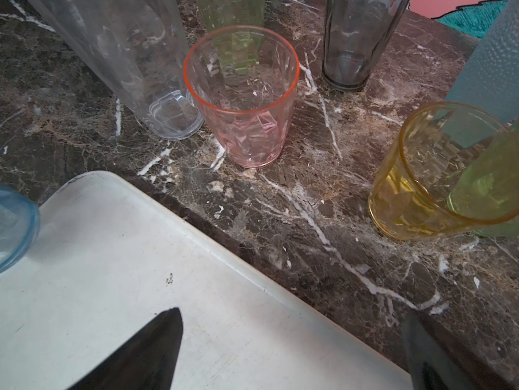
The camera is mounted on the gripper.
(1) fingertips to the smoky dark translucent tumbler, forward component along the gripper's pointing direction only? Roughly is fine.
Solution: 19 cm
(2) Gripper needs to go left or right to reach the smoky dark translucent tumbler?
Solution: Right
